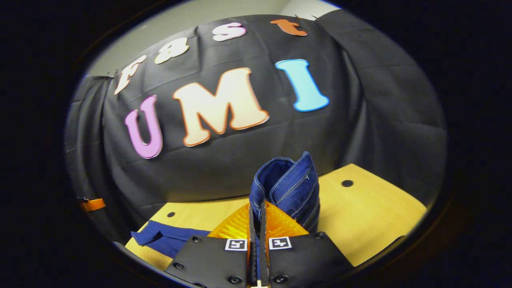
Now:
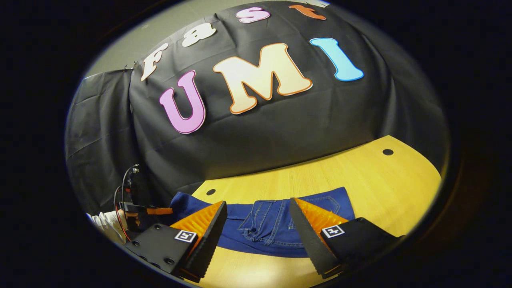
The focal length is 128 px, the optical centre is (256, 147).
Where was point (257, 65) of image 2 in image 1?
[214, 93]
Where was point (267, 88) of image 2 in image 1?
[221, 121]
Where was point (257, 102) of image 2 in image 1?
[209, 135]
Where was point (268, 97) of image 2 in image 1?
[221, 130]
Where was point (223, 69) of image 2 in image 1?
[181, 96]
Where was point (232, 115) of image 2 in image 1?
[186, 147]
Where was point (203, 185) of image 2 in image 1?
[164, 207]
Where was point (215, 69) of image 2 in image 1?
[175, 95]
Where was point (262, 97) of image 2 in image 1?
[215, 131]
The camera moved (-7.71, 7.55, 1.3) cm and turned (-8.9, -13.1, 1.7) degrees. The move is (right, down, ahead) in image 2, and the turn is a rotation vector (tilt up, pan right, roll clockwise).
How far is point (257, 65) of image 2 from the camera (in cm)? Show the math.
Same point in image 1: (214, 93)
Lens distortion: too large to triangulate
Depth ≈ 42.7 cm
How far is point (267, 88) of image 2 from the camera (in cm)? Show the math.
Same point in image 1: (221, 121)
Lens distortion: too large to triangulate
Depth ≈ 45.1 cm
